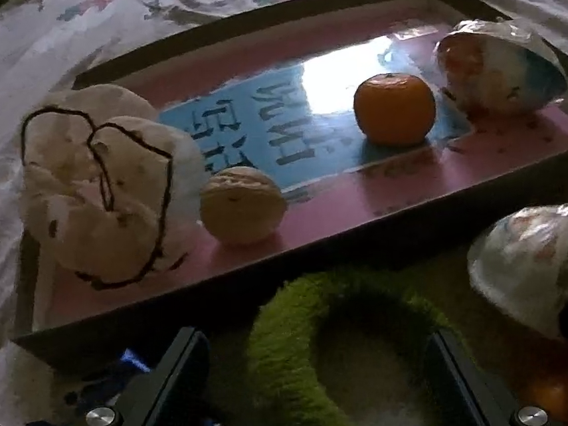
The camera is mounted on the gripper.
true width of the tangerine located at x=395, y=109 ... 3.9 cm
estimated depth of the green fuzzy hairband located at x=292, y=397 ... 10.5 cm
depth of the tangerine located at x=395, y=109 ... 18.1 cm
